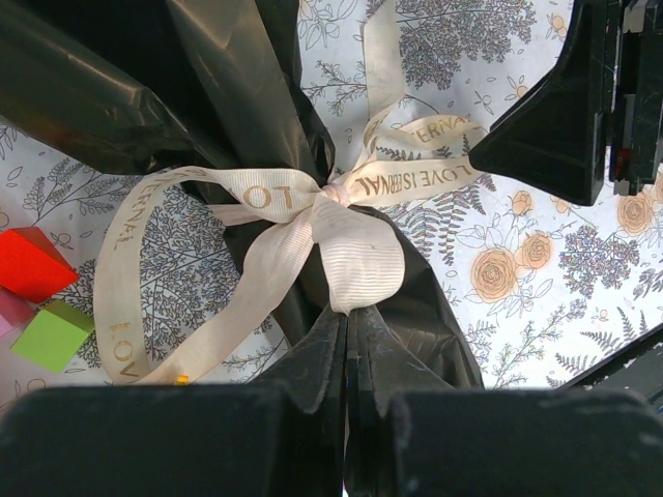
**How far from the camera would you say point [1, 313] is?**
215 mm

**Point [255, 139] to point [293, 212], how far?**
28 mm

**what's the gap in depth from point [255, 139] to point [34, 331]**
74 mm

